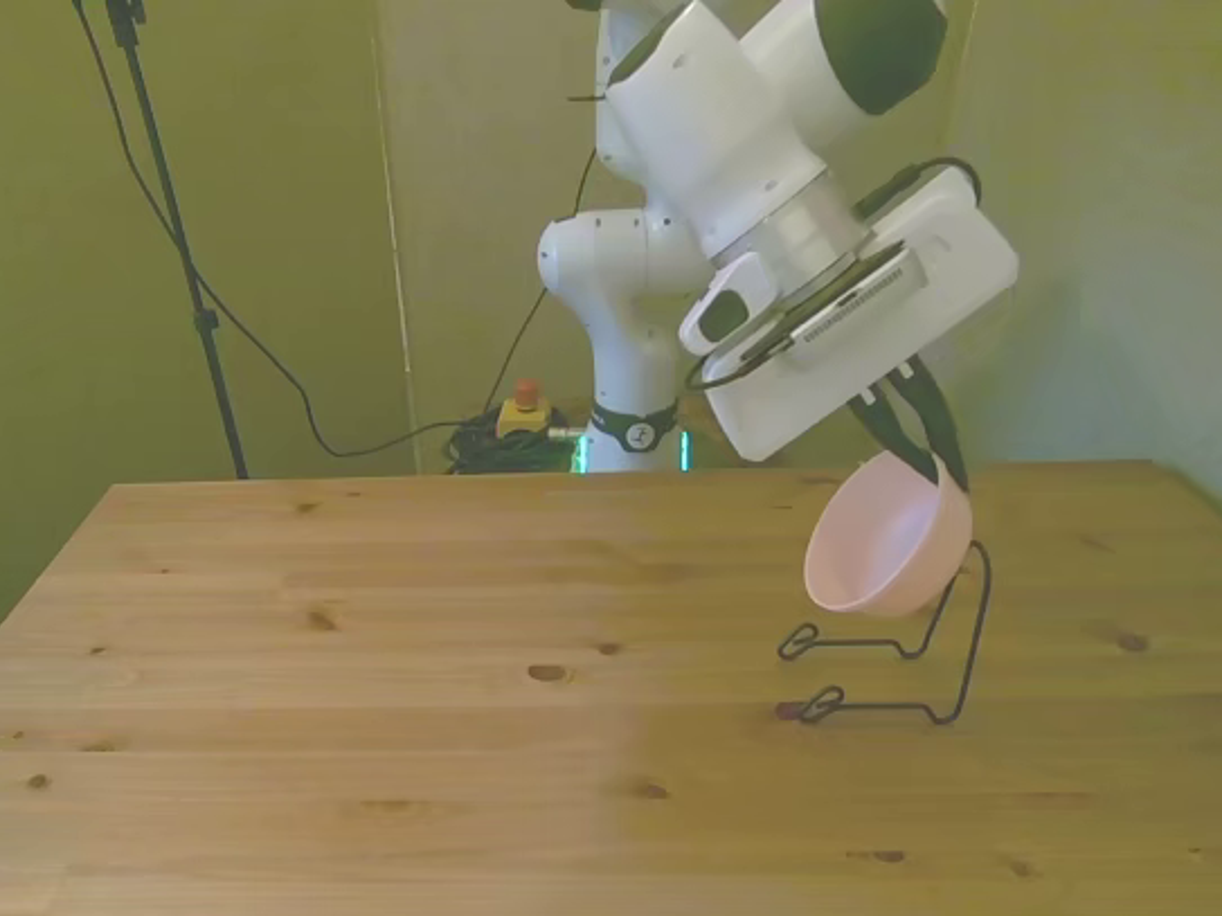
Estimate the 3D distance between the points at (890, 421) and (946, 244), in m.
0.110
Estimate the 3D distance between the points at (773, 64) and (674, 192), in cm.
10.7
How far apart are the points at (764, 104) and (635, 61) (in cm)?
7.8
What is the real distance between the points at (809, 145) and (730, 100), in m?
0.097
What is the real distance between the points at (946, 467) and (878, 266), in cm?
14.0
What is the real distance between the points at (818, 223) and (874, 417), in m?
0.131
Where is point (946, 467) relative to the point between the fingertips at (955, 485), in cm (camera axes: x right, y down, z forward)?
-0.8, -1.2, -0.4
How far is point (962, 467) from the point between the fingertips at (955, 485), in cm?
1.8
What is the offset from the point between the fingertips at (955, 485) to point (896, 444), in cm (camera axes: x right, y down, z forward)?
-4.4, -2.5, -1.3
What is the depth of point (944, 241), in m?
0.533
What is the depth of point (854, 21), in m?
0.515
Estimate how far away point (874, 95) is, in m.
0.542
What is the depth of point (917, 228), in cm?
53.0
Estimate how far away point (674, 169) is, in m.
0.526
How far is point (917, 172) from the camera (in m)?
0.533
